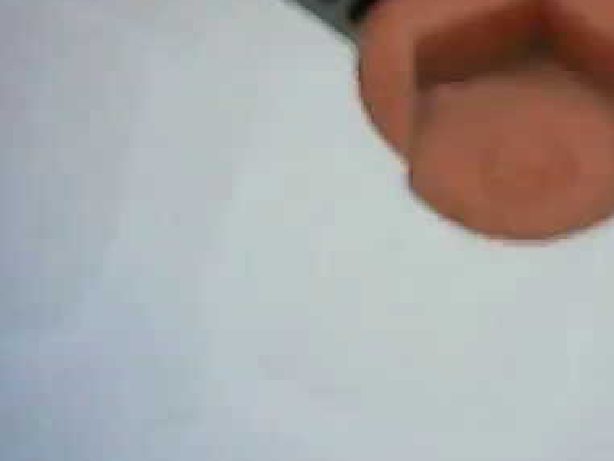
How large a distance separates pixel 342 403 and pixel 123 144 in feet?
0.367

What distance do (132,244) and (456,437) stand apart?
128mm

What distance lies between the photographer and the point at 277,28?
0.207 metres

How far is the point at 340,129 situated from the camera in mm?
217

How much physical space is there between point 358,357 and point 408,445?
0.128ft

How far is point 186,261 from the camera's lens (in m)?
0.232

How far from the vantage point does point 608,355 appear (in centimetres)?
24.2

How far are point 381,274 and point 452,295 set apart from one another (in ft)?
0.079

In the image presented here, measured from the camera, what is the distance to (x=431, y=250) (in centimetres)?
23.0

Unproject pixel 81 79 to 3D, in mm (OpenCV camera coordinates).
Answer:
(-65, -43, 212)

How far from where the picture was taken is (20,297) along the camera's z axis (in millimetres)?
237

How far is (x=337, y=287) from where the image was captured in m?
0.235

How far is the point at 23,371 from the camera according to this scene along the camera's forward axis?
246mm

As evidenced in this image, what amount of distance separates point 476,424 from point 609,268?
0.228ft

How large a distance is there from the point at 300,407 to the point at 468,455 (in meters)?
0.061

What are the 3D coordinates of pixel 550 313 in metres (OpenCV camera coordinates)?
(0.079, 0.027, 0.237)

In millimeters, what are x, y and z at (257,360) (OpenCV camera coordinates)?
(-17, 43, 244)

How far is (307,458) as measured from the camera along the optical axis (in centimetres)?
25.7
